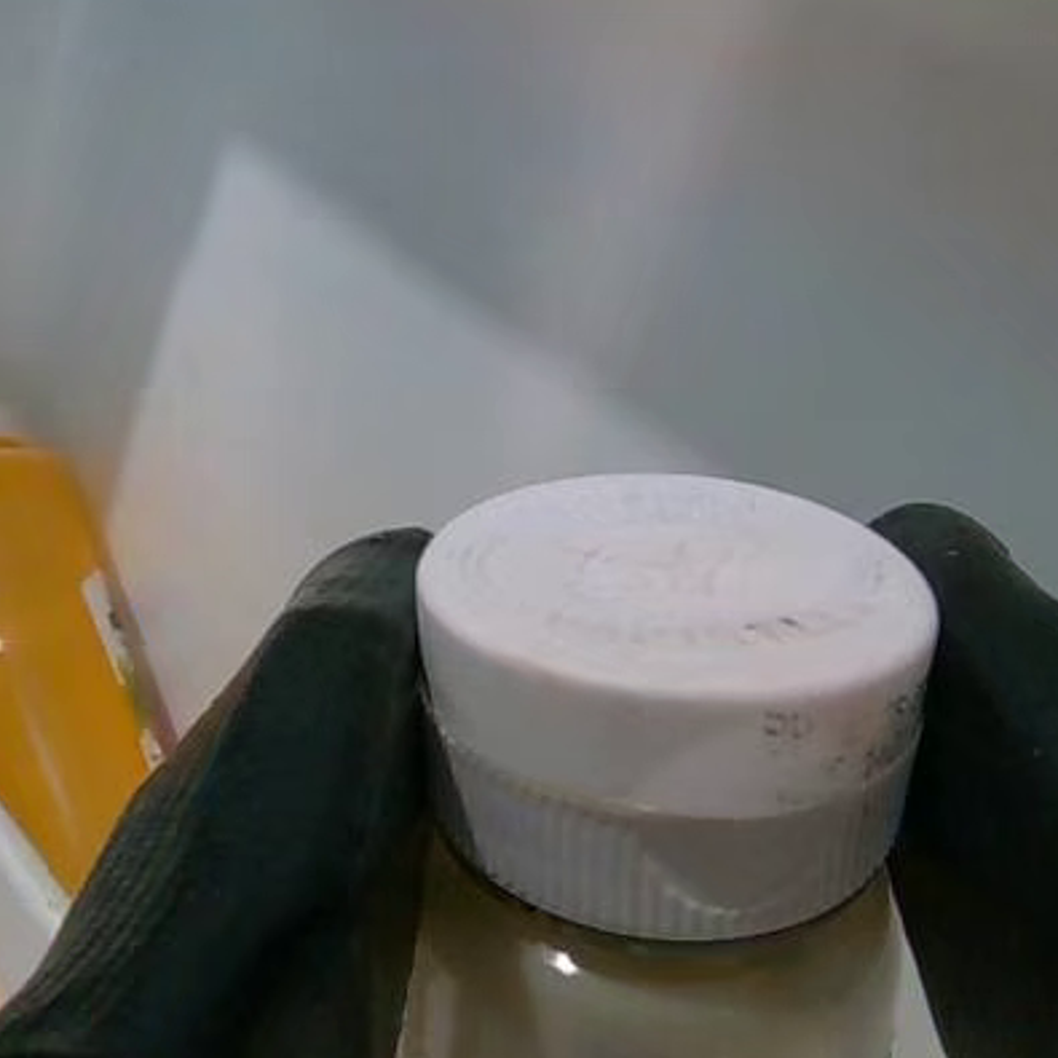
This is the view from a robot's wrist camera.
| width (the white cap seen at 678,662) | 3 cm |
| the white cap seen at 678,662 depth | 7 cm |
